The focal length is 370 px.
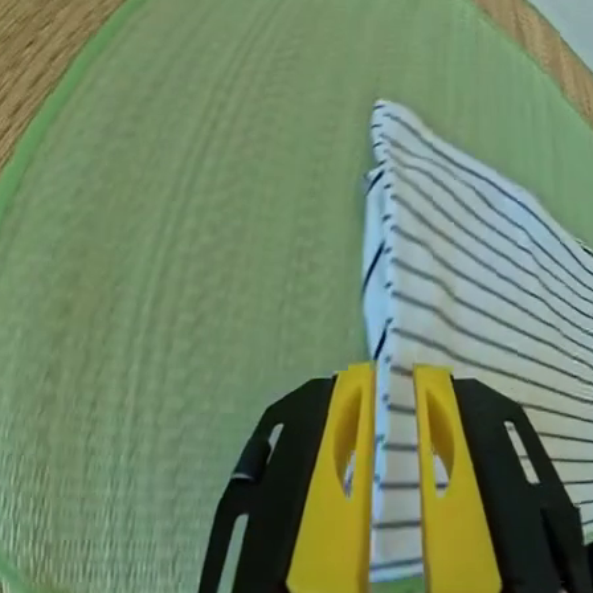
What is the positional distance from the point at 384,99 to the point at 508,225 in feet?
0.584

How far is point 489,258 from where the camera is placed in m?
0.318

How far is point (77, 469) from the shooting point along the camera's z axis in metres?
0.170

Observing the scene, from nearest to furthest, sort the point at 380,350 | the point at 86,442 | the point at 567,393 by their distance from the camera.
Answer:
the point at 86,442
the point at 380,350
the point at 567,393

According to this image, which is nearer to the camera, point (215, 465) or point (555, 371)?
point (215, 465)

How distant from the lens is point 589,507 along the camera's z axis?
1.049ft

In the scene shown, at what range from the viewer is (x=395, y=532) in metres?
0.198

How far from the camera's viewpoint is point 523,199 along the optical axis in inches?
14.93

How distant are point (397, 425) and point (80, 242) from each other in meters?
0.222

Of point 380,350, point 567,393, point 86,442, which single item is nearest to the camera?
point 86,442

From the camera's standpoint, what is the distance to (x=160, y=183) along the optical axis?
0.234m

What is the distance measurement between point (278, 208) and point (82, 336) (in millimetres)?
146

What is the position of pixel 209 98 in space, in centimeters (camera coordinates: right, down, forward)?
(-6.9, -14.5, 26.3)

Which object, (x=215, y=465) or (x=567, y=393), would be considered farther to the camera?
(x=567, y=393)

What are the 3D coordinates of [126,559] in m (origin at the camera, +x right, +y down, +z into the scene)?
(-0.102, 0.131, 0.163)

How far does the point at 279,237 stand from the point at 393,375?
4.66 inches

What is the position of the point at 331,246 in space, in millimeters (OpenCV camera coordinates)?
(24, -36, 269)

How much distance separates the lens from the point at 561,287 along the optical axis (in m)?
0.379

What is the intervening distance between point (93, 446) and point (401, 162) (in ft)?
0.961

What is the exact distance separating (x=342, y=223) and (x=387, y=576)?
24.9cm

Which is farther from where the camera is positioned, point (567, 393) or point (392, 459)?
point (567, 393)

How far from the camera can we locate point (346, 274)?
10.53 inches

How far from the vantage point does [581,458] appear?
0.330m
